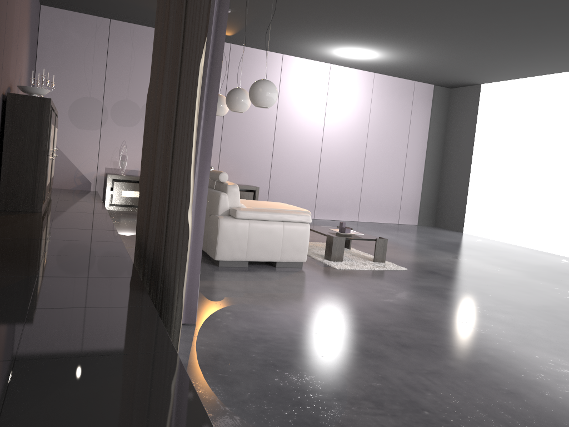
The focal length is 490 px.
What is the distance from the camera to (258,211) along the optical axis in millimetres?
4583

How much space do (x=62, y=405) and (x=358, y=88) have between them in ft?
29.6

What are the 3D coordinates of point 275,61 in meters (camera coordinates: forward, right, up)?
(8.97, -0.17, 2.33)

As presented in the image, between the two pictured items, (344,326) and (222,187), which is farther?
(222,187)

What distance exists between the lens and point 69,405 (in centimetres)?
129

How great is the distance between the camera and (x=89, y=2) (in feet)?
23.1

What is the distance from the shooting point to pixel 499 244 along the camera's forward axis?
8.64 metres

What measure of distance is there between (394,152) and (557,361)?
7500mm

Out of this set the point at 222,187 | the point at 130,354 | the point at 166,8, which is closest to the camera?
the point at 130,354

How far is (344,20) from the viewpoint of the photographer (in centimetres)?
661

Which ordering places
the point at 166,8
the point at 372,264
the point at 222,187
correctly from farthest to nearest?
the point at 372,264 > the point at 222,187 > the point at 166,8

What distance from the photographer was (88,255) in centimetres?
305

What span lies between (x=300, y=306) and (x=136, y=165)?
5483 millimetres

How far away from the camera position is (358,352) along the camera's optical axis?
2.71 metres

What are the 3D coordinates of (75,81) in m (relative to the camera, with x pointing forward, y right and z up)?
(7.71, -3.27, 1.69)

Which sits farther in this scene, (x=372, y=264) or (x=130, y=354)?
(x=372, y=264)

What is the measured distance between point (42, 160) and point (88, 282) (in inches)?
103

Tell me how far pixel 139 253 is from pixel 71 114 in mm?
4747

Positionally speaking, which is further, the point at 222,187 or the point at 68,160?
the point at 68,160

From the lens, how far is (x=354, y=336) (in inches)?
117

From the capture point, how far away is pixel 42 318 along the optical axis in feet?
6.21

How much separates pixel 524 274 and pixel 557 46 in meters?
3.27

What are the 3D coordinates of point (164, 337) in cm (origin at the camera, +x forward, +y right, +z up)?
(184, -45, -55)
